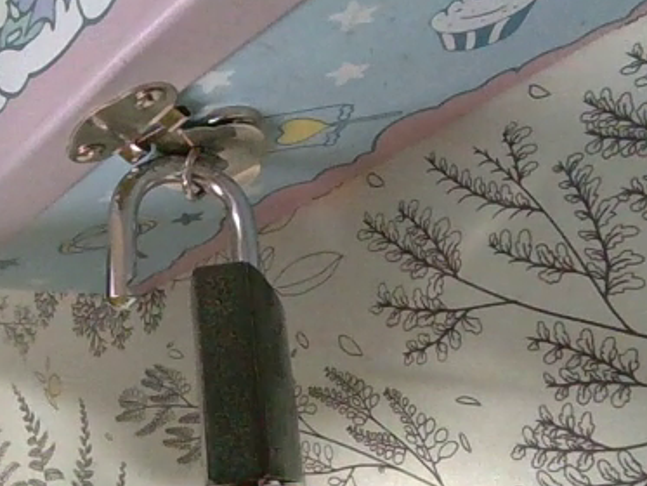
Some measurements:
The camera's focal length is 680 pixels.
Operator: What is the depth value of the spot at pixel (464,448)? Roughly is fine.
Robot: 13 centimeters.
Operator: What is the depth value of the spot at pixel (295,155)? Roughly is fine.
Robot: 13 centimeters.
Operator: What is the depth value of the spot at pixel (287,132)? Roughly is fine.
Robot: 12 centimeters.
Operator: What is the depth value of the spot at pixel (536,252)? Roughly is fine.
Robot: 13 centimeters.
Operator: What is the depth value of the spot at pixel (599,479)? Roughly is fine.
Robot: 12 centimeters.
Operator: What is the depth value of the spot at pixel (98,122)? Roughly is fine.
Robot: 10 centimeters.
